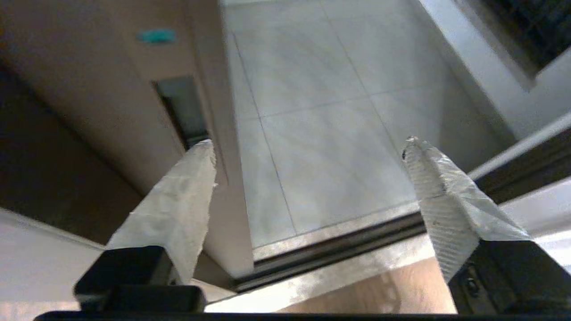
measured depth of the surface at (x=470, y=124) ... 1.72m
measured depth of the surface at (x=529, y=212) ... 1.01m
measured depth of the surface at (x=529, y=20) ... 1.51m
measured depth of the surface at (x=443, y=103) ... 1.75m
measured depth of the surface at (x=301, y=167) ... 1.51m
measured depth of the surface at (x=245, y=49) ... 1.72m
